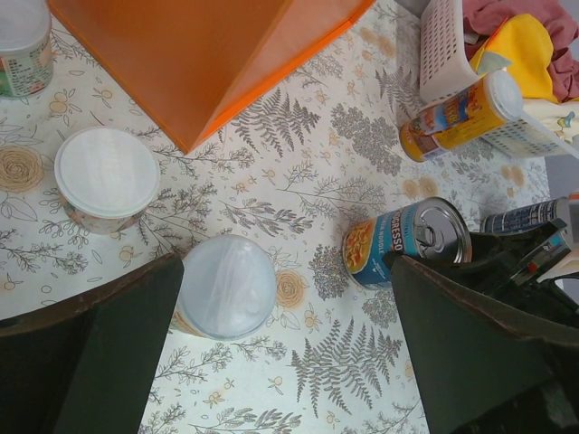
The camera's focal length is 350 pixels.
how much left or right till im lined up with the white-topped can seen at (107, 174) left 12.1 centimeters
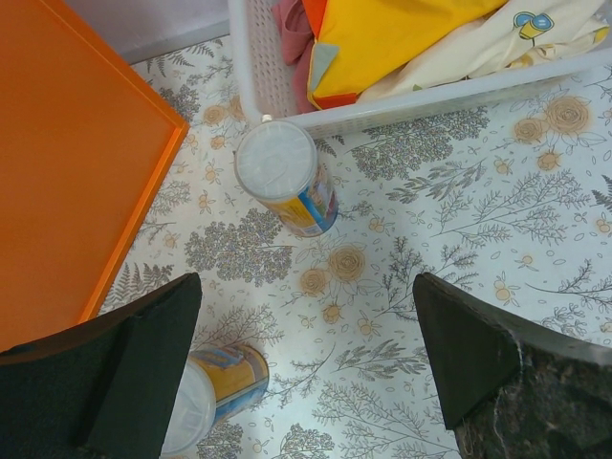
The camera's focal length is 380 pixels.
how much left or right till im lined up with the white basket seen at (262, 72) left 4.8 centimeters
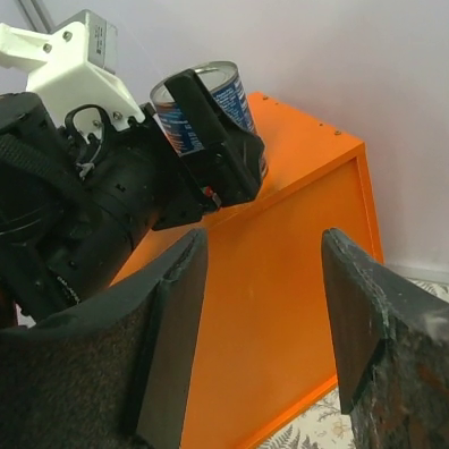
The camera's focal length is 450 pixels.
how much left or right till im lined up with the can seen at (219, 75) left 4.3 centimeters
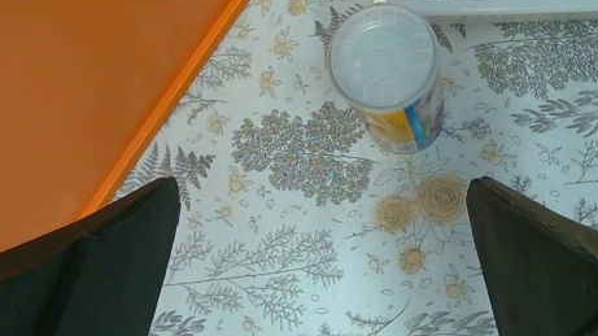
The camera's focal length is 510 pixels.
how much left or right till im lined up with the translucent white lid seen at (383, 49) right 3.3 centimeters
